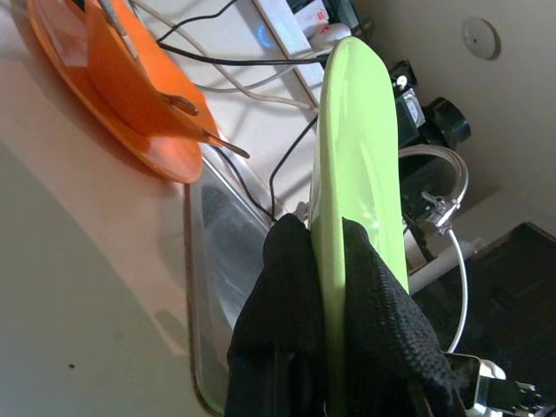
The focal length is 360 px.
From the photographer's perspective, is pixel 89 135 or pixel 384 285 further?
pixel 89 135

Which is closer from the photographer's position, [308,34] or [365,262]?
[365,262]

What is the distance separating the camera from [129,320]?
0.607ft

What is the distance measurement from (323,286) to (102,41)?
0.914ft

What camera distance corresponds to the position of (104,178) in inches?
9.60

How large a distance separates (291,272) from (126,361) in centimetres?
13.9

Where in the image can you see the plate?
[352,130]

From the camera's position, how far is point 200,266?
0.994ft

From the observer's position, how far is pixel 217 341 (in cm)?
25.6

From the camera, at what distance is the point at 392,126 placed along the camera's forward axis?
0.720 ft

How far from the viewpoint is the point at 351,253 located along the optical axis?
0.240ft

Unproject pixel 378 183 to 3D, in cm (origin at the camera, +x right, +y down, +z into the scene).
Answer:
(5.8, -1.8, 20.9)

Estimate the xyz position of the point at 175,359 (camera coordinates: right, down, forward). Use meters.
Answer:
(-0.060, 0.083, 0.202)

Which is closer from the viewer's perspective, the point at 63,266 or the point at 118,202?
the point at 63,266

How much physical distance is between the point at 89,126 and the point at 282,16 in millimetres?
366

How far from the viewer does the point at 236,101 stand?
579 mm

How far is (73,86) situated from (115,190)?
0.282ft

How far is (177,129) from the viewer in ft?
1.041
